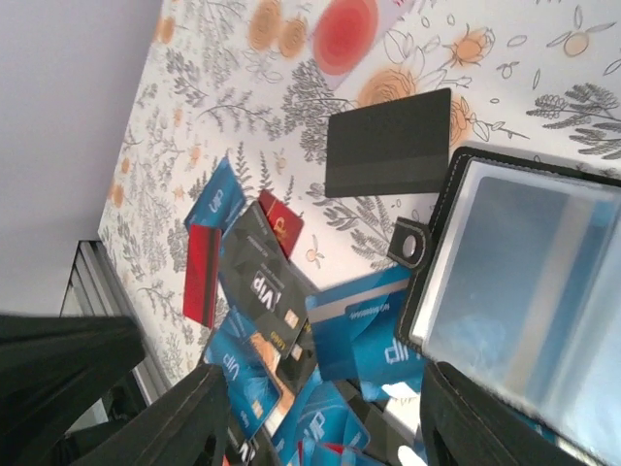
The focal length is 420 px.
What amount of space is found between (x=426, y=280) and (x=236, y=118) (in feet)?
0.72

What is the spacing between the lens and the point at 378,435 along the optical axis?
0.23 metres

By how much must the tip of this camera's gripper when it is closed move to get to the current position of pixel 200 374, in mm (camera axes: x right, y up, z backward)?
(-27, 6, 9)

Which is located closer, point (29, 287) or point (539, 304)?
point (539, 304)

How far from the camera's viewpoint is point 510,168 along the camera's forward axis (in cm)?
18.0

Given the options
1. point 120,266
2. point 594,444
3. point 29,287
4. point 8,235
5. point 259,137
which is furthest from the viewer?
point 29,287

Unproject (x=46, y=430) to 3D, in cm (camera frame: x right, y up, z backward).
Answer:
(-9.7, -7.2, -15.3)

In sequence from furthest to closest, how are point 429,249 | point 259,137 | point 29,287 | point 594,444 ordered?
point 29,287, point 259,137, point 429,249, point 594,444

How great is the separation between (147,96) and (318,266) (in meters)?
0.33

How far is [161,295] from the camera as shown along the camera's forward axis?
1.392 feet

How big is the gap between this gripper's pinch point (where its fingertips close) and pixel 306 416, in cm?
19.1

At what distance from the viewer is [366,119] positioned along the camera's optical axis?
24.8 centimetres

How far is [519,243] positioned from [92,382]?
18.0 cm

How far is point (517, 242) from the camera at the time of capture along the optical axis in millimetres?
174

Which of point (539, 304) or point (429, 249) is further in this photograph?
point (429, 249)

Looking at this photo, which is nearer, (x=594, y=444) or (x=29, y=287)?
(x=594, y=444)

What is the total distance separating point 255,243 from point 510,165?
187 millimetres

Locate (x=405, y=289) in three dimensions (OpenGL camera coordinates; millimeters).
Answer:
(51, -30, -221)

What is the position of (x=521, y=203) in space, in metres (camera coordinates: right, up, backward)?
(0.089, 0.013, -0.174)

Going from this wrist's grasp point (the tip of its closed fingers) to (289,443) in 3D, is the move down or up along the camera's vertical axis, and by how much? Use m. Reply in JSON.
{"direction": "down", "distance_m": 0.106}

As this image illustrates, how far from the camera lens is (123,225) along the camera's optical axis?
504mm

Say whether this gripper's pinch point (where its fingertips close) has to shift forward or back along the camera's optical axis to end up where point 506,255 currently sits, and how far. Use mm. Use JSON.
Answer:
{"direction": "forward", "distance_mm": 81}

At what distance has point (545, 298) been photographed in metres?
0.17

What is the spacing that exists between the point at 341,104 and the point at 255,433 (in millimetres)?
238

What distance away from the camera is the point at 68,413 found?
0.16m

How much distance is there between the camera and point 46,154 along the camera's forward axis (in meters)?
0.51

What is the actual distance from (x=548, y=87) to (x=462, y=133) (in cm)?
4.1
